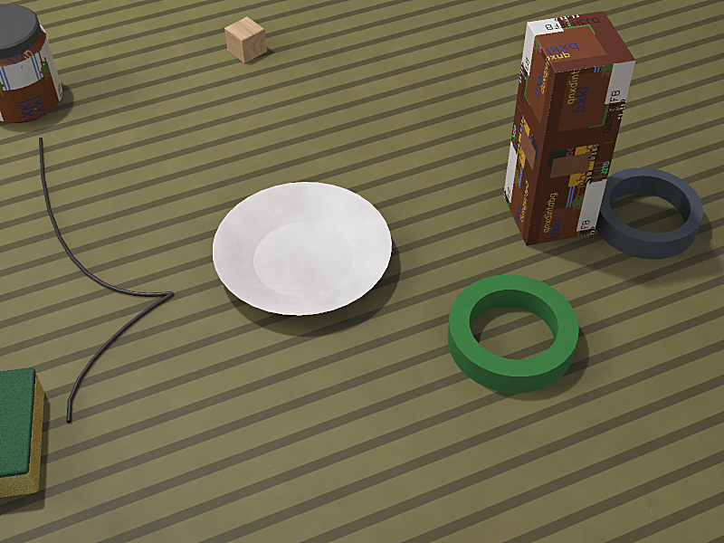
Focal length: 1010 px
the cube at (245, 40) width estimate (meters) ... 0.050
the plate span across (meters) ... 0.164
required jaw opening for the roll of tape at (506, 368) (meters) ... 0.109
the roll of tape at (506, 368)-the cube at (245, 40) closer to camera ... roll of tape
